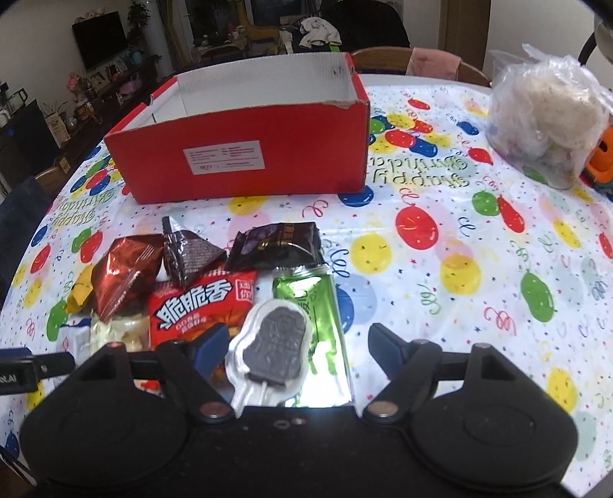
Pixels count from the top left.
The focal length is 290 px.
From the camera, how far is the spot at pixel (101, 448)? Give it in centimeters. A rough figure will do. 4cm
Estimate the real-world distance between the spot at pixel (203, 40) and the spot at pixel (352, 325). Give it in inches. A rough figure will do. 153in
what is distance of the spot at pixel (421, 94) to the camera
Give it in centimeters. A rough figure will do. 46cm
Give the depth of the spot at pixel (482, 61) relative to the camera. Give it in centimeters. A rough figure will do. 155cm
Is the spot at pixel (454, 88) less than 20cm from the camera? No
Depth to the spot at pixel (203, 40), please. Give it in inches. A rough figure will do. 102in
